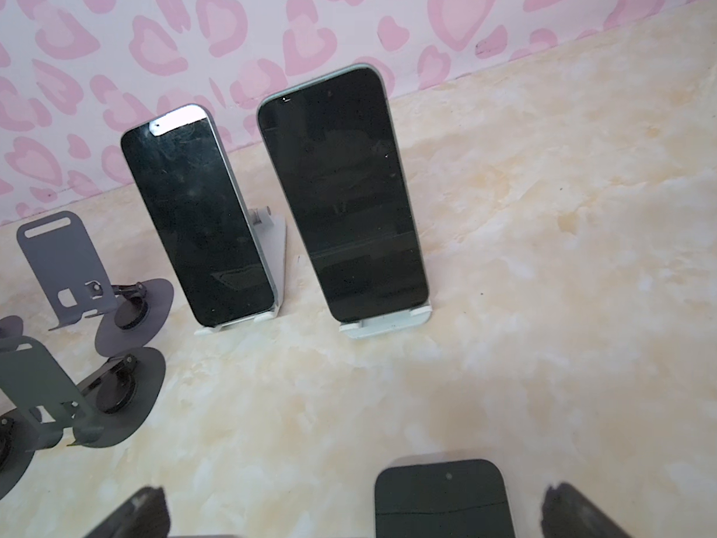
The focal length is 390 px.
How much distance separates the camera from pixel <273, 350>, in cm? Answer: 30.6 cm
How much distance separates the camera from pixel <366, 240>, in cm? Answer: 24.9 cm
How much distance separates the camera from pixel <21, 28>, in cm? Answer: 45.2 cm
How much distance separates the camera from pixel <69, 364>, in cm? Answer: 36.5 cm
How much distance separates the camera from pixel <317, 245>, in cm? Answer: 25.1 cm
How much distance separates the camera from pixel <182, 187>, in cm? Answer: 28.2 cm
